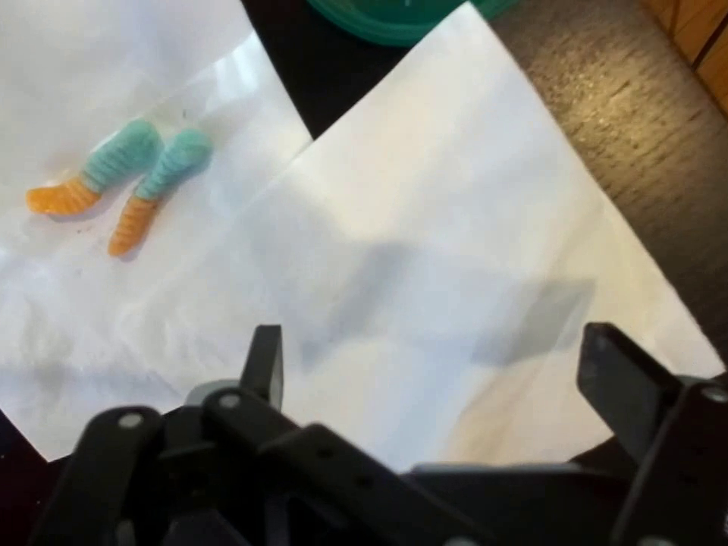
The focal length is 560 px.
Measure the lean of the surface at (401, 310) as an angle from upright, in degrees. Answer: 89°
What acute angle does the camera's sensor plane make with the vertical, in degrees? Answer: 71°
